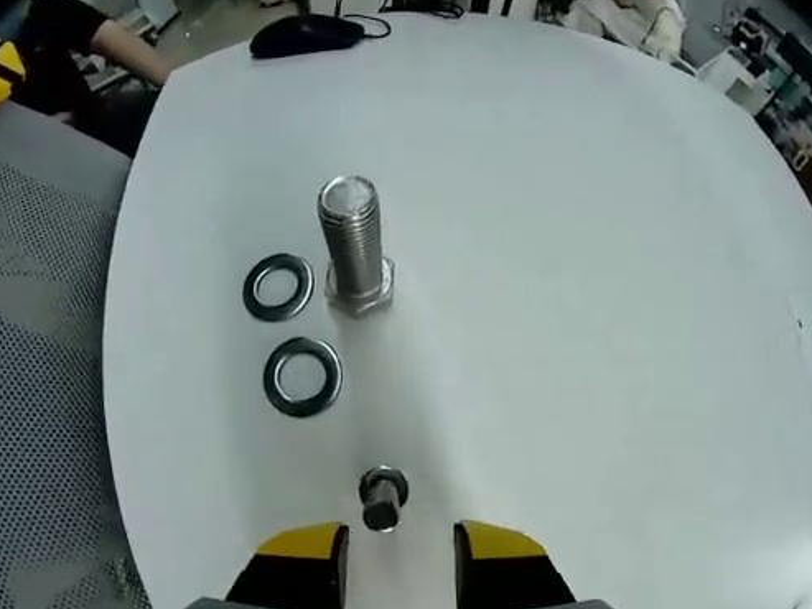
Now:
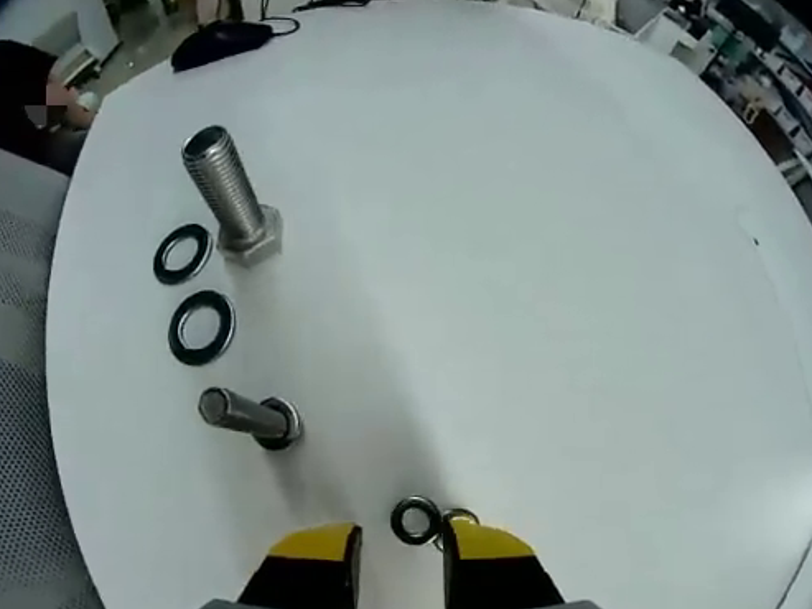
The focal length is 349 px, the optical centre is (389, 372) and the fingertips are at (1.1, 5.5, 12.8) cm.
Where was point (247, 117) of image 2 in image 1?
[334, 124]
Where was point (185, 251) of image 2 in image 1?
[282, 286]
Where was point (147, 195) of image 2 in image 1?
[218, 196]
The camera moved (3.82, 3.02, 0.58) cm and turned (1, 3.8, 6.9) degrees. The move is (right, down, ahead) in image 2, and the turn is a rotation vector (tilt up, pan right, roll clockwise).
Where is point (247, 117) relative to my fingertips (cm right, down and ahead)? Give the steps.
In image 1: (334, 124)
Lens distortion: too large to triangulate
Depth by eye ≈ 17.7 cm
Right of the camera ≈ -9.8 cm
Down from the camera ≈ -17.6 cm
Offset = (right, down, depth) - fingertips = (-9.8, -17.6, 17.7) - (1.1, 5.5, 12.8) = (-10.9, -23.1, 4.9) cm
Between the fingers? no
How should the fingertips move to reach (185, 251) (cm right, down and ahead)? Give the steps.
In image 1: (282, 286)
Lens distortion: too large to triangulate
Depth by eye ≈ 15.0 cm
Right of the camera ≈ -10.6 cm
Down from the camera ≈ -6.3 cm
Offset = (right, down, depth) - fingertips = (-10.6, -6.3, 15.0) - (1.1, 5.5, 12.8) = (-11.7, -11.8, 2.2) cm
Between the fingers? no
